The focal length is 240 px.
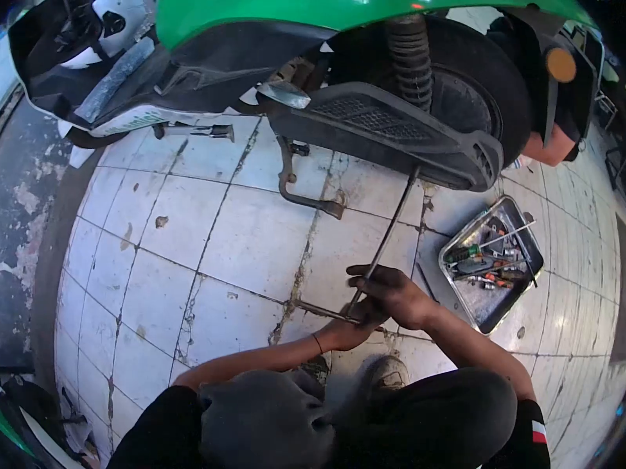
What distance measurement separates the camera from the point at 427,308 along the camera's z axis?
0.30 m

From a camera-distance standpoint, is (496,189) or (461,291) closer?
(461,291)

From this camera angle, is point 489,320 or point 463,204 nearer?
point 489,320

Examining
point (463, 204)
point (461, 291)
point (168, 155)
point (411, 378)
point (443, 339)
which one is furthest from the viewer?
point (168, 155)

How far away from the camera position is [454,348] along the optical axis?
0.928 ft

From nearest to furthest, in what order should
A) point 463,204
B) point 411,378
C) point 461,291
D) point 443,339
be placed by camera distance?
point 443,339, point 411,378, point 461,291, point 463,204

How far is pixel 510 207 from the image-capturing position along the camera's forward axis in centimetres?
59.0

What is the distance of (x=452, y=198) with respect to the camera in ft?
2.15

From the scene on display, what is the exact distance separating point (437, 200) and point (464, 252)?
18.0 cm

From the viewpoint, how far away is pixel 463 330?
0.28 meters

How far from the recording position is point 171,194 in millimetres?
750

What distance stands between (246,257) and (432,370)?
61.8 centimetres

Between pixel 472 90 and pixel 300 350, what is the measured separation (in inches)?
21.90

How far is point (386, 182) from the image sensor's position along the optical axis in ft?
2.21

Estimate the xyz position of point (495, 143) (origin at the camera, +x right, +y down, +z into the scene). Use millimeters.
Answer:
(317, -158, 303)

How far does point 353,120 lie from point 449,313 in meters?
0.32

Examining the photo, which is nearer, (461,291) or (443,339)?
(443,339)

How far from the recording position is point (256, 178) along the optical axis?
2.393ft

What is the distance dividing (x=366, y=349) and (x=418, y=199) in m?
0.45

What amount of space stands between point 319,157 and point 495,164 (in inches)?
20.27

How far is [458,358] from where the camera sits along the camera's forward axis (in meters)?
0.28

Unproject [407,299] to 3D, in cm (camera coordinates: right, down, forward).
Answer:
(13.6, 9.1, 31.7)

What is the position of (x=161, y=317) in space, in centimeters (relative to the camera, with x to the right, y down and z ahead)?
(-48.3, 26.5, 62.7)
